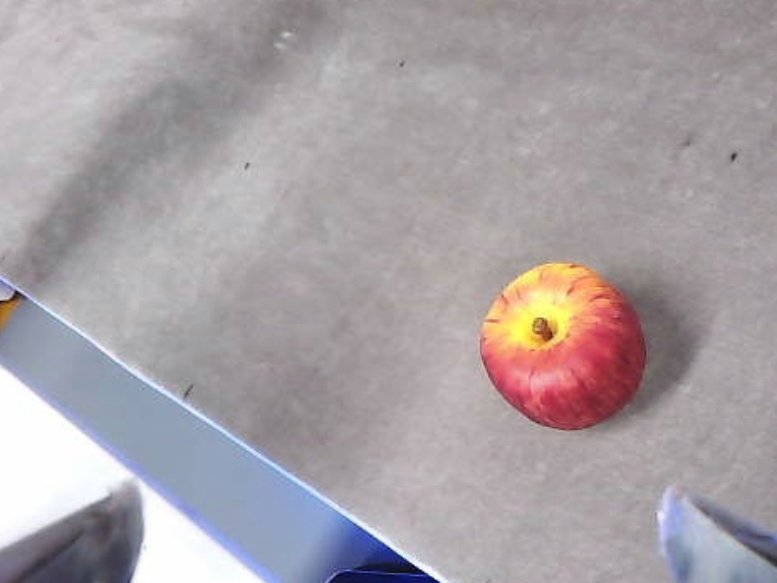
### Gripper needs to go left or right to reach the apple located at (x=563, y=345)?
Right.

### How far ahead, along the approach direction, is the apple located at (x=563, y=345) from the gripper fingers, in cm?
18.0 cm.

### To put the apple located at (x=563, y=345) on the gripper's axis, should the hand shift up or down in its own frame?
Down.

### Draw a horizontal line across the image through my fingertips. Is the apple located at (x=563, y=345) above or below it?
Above.

